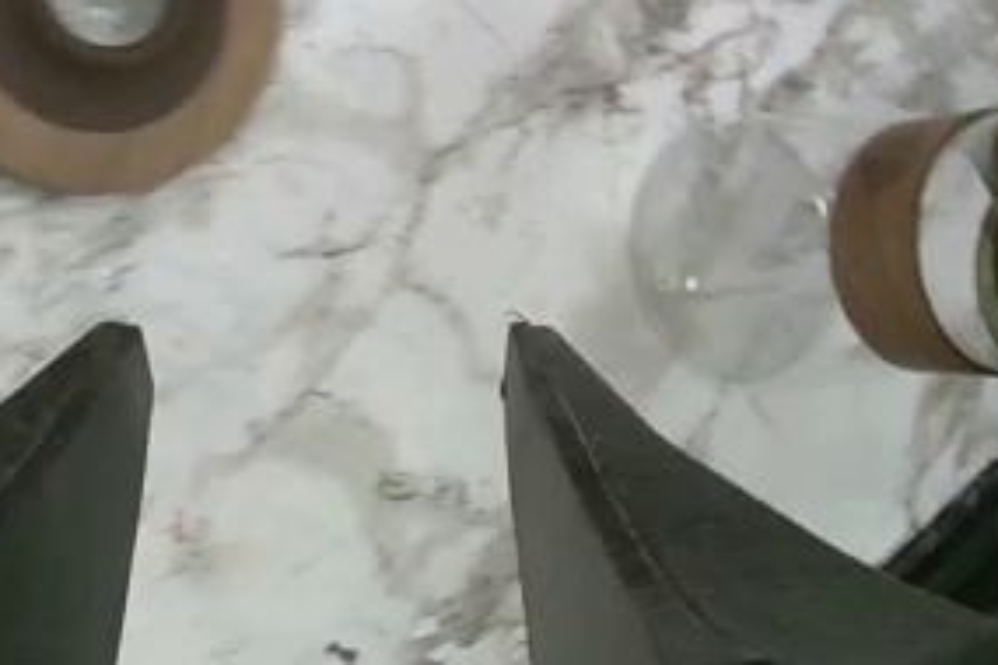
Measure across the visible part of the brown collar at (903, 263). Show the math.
Physical size ≈ 6.4 cm
Edges: (900, 125), (906, 370)
Size in pixels = sqrt((906 - 900)^2 + (370 - 125)^2) = 245 px
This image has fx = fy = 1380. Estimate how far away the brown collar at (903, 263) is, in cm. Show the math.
Distance from the camera = focal length * physical size / size in pixels = 1380 * 6.4 / 245 = 36.0 cm
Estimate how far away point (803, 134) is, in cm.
46.6
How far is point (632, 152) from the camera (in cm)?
43.4
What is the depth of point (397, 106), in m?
0.397
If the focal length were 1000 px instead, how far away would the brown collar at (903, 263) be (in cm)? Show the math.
Distance from the camera = focal length * physical size / size in pixels = 1000 * 6.4 / 245 = 26.1 cm
